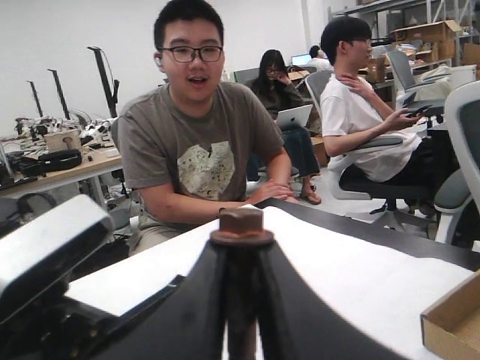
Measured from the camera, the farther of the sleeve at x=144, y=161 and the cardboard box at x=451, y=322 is the sleeve.
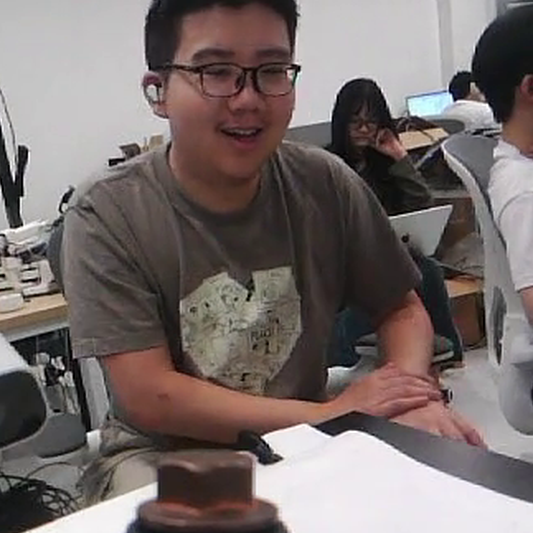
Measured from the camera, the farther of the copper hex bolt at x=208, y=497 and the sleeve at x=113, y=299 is the sleeve.
